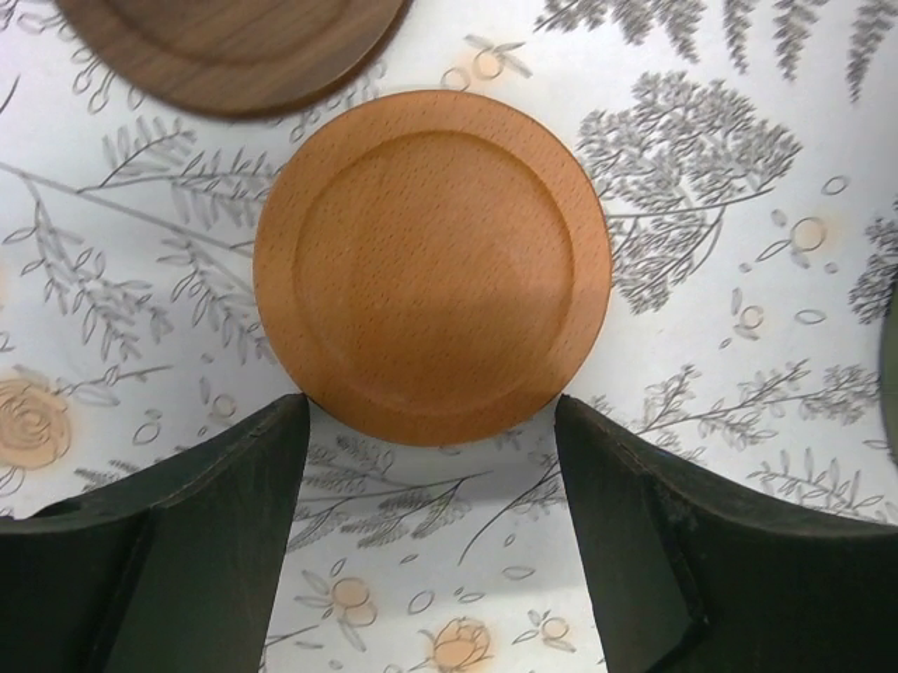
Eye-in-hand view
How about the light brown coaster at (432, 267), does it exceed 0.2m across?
No.
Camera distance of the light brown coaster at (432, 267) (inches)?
5in or so.
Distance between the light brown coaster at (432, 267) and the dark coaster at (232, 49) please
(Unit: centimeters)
About 7cm apart.
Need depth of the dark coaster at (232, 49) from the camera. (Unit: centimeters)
Its depth is about 13cm.
